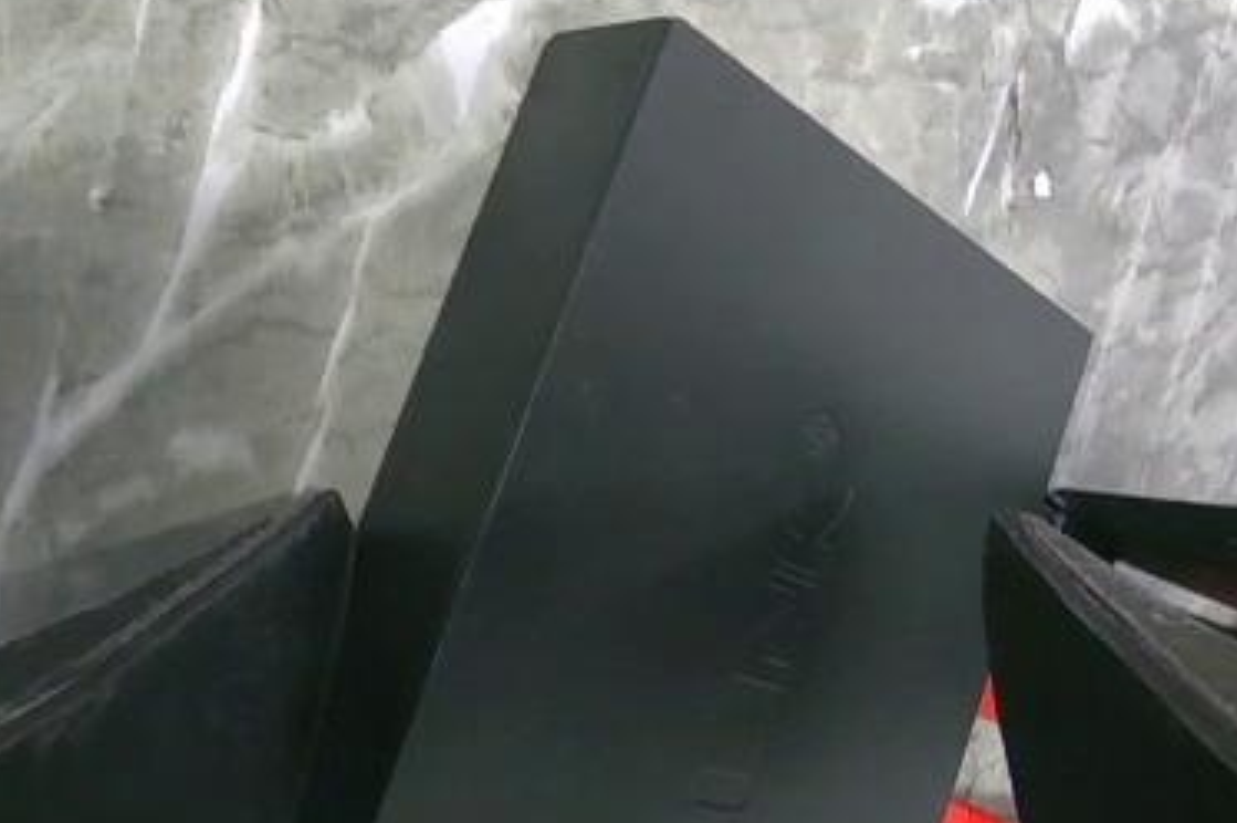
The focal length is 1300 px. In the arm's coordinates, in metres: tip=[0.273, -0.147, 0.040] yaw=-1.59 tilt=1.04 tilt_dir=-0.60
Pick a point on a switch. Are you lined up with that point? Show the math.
Switch: at (684, 675)
Where the gripper would land if it went straight down: (659, 538)
Gap right in the image ≈ 0.005 m
Gap up in the image ≈ -0.017 m
Image right, in the arm's axes = (cos(yaw), sin(yaw)) = (cos(-1.59), sin(-1.59)) = (-0.019, -1.000)
Image up, in the arm's axes = (-sin(yaw), cos(yaw)) = (1.000, -0.019)
Move = gap right × image right + gap up × image up = 0.005 × (-0.019, -1.000) + (-0.017) × (1.000, -0.019) = (-0.017, -0.005) m
Target = tip + move = (0.273, -0.147) + (-0.017, -0.005) = (0.256, -0.152) m
Distance to move = √((-0.017)² + (-0.005)²) = 0.018 m
Lined up (within 0.02 m)? 0.018 < 0.02, so yes
